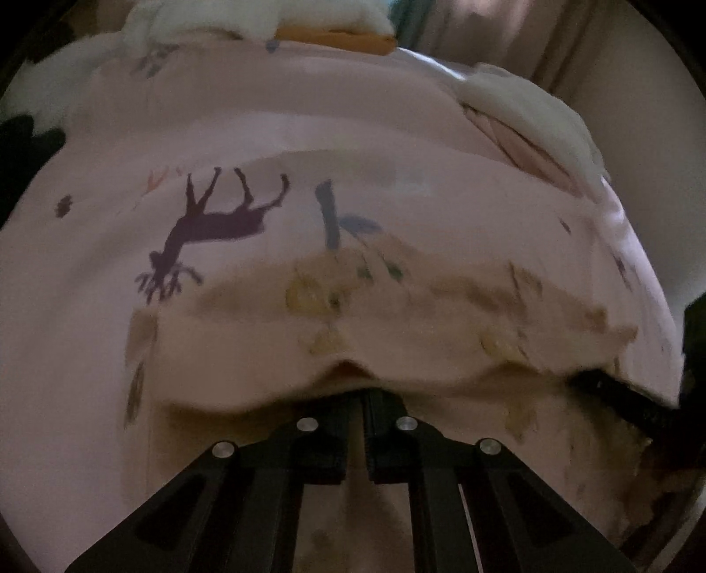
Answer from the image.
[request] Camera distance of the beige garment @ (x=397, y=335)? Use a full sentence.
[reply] Measured from the camera, the beige garment @ (x=397, y=335) is 13.3cm away.
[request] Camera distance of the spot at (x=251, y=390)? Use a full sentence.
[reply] Measured from the camera, the spot at (x=251, y=390) is 9.7cm away.
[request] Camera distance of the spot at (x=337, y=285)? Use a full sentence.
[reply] Measured from the camera, the spot at (x=337, y=285) is 14.4cm away.
